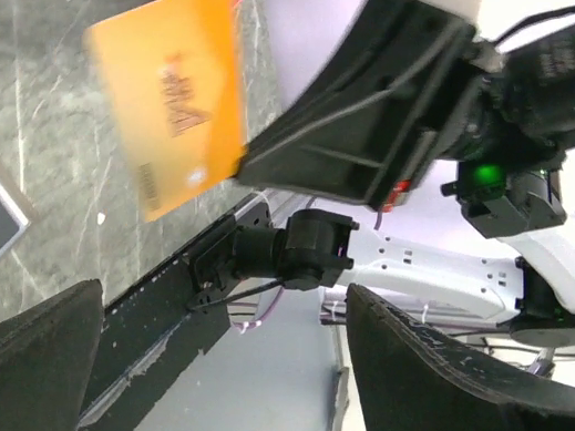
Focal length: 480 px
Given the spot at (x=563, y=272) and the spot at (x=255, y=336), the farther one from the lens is the spot at (x=255, y=336).
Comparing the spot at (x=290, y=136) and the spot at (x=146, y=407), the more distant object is the spot at (x=146, y=407).
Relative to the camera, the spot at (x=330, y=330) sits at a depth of 0.961 m.
